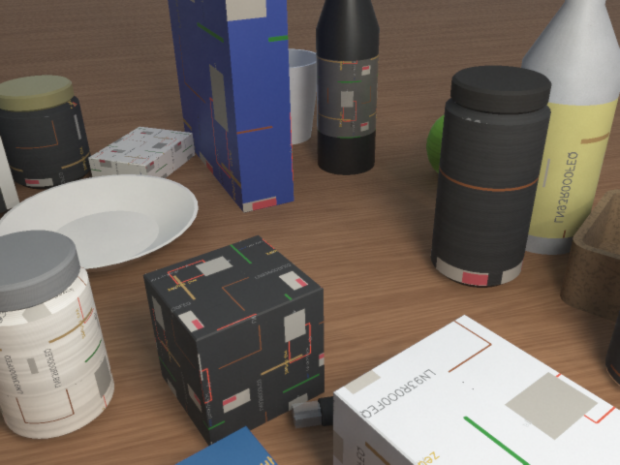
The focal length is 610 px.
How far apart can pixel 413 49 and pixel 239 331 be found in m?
0.861

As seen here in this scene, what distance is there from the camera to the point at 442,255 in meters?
0.447

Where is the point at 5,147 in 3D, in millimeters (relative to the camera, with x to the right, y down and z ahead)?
(-293, -82, 588)

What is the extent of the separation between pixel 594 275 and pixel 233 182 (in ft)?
1.013

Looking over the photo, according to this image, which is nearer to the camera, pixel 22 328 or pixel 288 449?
pixel 22 328

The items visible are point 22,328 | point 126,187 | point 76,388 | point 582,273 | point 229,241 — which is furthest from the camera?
point 126,187

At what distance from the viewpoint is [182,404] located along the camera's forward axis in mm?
349

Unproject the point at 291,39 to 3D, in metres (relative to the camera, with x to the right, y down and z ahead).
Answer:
(-0.035, -0.360, 1.137)

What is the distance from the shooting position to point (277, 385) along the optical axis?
0.332 metres

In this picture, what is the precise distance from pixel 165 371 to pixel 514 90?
27.0 centimetres

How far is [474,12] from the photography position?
1.324m

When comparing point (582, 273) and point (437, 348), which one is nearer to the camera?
point (437, 348)

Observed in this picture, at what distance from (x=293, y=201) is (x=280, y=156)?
48mm

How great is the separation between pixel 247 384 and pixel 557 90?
0.289 m

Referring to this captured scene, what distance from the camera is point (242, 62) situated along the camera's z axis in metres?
0.488

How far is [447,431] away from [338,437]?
55mm

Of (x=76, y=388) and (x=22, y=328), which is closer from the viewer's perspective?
(x=22, y=328)

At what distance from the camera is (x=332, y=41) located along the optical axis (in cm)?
55.5

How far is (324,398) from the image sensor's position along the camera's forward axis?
0.337m

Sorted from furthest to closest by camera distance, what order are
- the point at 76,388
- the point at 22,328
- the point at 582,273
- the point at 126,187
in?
the point at 126,187, the point at 582,273, the point at 76,388, the point at 22,328

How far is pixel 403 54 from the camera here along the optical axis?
40.33 inches

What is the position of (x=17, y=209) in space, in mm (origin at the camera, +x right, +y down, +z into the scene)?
(-248, -19, 518)

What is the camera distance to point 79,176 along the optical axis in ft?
2.006
